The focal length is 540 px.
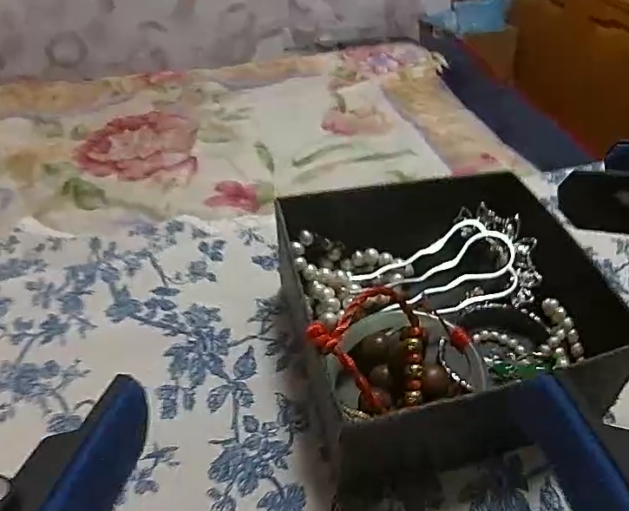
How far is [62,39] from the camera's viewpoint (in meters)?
1.706

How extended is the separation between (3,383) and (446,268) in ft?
0.765

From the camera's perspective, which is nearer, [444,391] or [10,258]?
[444,391]

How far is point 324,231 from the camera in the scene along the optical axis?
0.861 feet

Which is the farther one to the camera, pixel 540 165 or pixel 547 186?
pixel 540 165

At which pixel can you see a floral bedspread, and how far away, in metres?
[186, 147], 0.997 metres

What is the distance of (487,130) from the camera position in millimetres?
1045

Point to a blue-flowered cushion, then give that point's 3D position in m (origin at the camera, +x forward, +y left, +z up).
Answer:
(133,337), at (0.259, 0.092, -0.042)

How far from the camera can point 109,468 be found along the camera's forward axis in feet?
0.284

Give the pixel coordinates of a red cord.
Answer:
(346, 358)

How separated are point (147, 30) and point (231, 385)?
74.83 inches

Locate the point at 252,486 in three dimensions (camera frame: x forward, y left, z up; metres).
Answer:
(0.199, 0.026, -0.092)

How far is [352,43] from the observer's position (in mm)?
2059

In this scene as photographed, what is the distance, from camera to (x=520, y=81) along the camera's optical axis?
1792 mm

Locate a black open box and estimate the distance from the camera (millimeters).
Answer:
(603, 363), 175 millimeters

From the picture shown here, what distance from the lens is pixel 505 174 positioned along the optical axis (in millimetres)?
267

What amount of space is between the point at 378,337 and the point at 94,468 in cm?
16.4

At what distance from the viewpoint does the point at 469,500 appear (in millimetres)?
191

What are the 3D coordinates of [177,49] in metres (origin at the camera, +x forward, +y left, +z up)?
(1.892, 0.532, 0.784)

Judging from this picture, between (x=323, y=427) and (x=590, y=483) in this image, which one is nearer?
(x=590, y=483)

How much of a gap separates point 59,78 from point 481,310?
198.6cm
